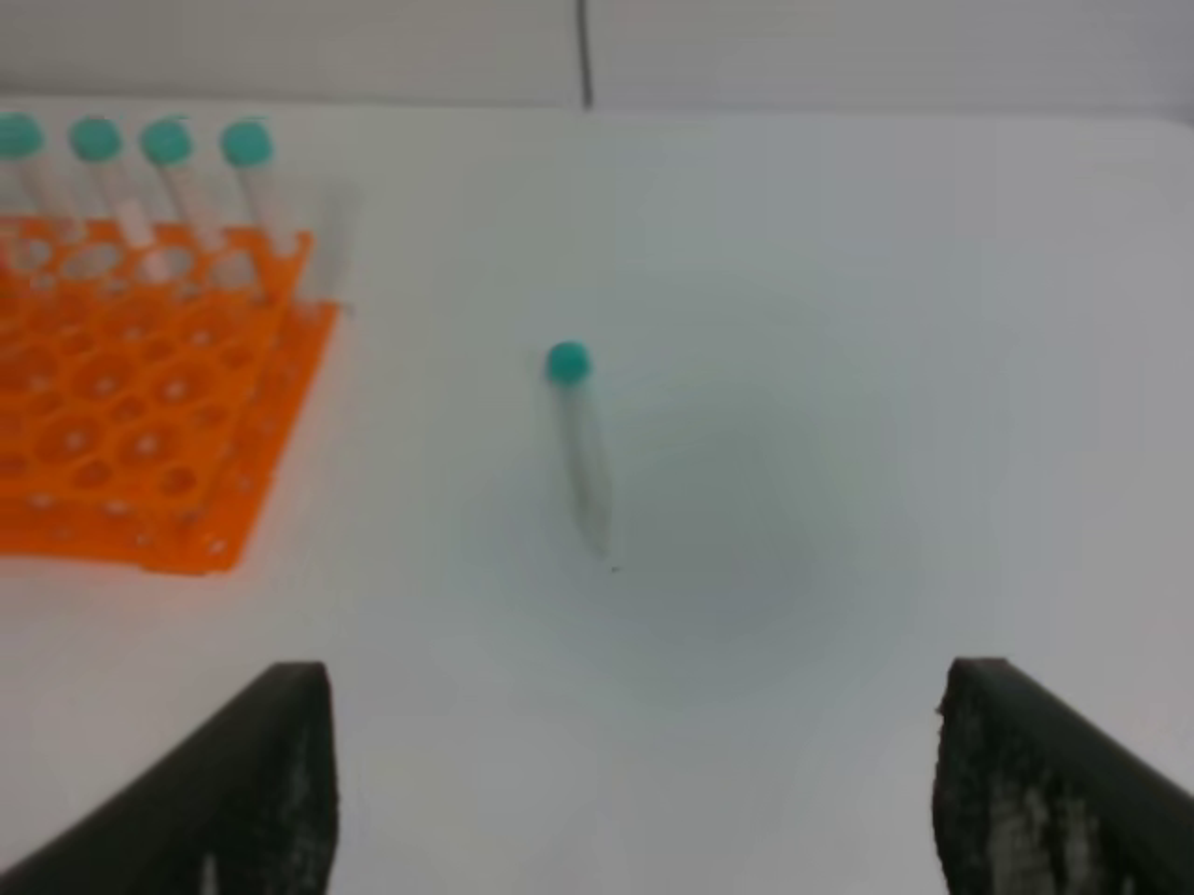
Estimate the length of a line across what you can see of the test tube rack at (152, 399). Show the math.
Actual span ≈ 16.0 cm
Edge pixels: (152, 569), (170, 225)
Apparent span = √((170 − 152)² + (569 − 225)²) = 344 px
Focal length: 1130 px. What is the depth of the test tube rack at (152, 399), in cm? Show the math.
Distance from the camera = focal length × actual span ÷ apparent span = 1130 × 16.0 ÷ 344 = 52.6 cm
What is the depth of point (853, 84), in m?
0.67
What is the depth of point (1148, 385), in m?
0.53
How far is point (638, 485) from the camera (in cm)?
50.4
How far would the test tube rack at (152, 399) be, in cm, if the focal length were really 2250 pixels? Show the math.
Distance from the camera = focal length × actual span ÷ apparent span = 2250 × 16.0 ÷ 344 = 104.7 cm
